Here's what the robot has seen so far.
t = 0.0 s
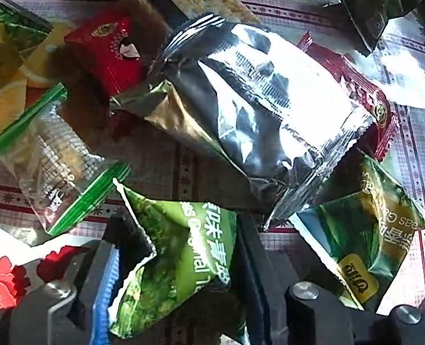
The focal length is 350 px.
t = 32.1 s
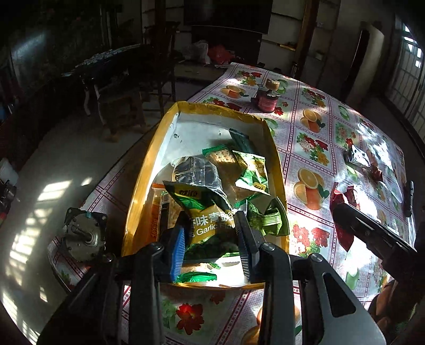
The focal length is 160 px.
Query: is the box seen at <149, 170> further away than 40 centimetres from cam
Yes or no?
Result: no
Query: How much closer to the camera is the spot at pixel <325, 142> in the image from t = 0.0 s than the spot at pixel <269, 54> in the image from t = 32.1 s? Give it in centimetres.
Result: 154.6 centimetres
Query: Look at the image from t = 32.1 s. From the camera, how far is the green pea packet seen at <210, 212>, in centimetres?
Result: 10.3 centimetres
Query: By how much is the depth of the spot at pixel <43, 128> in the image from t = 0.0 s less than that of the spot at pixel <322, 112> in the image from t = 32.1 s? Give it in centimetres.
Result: 26.7 centimetres
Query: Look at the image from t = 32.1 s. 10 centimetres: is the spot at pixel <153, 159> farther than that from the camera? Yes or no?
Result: yes
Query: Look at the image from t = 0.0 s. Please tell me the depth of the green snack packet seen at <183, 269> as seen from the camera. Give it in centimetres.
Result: 8.8 centimetres
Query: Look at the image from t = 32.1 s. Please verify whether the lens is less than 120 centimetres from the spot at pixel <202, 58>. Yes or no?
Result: no
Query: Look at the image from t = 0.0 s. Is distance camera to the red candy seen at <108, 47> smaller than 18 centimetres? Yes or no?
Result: yes
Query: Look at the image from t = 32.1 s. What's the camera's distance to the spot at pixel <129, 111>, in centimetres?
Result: 146.8 centimetres
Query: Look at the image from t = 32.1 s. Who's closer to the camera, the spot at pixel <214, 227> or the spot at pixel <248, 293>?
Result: the spot at pixel <214, 227>
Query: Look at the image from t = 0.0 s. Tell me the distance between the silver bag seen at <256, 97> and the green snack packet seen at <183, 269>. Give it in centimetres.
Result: 6.5 centimetres
